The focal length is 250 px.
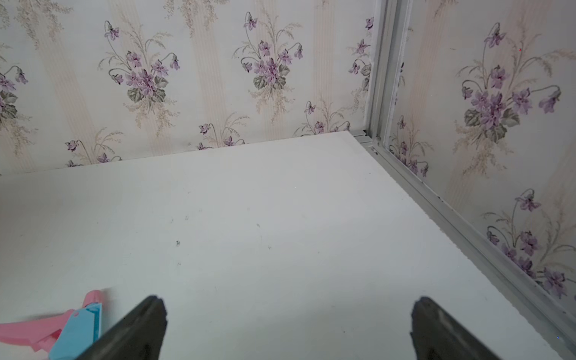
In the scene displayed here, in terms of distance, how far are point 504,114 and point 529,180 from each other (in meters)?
0.077

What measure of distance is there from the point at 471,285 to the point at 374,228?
97 mm

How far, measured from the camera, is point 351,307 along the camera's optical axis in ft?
0.756

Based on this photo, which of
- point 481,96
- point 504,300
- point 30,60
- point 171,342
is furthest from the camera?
point 30,60

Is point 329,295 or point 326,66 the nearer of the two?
point 329,295

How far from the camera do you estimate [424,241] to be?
0.933ft

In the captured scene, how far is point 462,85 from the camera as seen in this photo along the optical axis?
1.169ft

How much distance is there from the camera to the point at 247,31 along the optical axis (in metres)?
0.425

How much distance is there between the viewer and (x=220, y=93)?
46.5 centimetres

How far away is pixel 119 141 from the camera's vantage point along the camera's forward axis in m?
0.463

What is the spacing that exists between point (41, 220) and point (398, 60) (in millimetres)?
594

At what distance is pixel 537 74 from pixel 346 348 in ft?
1.058

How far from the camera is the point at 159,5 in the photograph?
38.1 centimetres

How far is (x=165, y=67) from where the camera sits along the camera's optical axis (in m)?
0.425

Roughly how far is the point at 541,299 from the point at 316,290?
9.81 inches

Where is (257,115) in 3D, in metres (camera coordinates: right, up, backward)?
(-0.061, 0.121, -0.498)

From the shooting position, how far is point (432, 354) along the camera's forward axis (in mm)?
81

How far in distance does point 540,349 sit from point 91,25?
24.54 inches

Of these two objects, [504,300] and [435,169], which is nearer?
[504,300]

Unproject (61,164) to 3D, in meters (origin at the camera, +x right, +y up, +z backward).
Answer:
(-0.417, 0.027, -0.458)

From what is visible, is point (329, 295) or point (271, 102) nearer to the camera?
point (329, 295)

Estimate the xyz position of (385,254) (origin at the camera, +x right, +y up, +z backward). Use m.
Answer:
(0.102, -0.071, -0.274)

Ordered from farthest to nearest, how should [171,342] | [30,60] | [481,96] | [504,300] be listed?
[30,60], [481,96], [504,300], [171,342]
